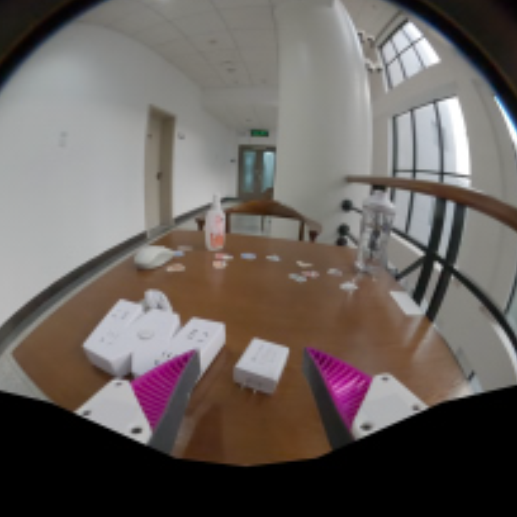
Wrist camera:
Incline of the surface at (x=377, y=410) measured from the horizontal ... 22°
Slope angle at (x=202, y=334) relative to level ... 2°
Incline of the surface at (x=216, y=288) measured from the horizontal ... 0°
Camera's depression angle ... 21°
